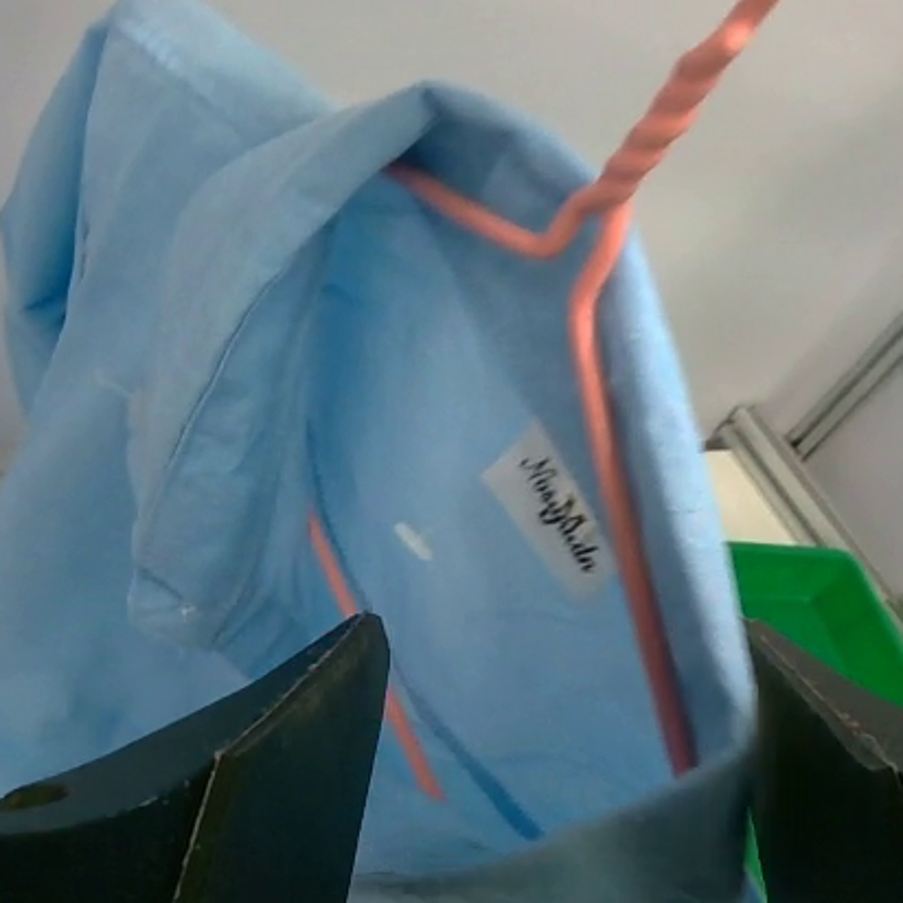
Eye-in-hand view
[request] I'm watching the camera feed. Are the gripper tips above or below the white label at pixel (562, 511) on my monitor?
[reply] Below
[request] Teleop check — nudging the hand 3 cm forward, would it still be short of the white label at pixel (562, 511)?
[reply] Nope
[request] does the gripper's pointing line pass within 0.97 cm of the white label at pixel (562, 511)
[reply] Nope
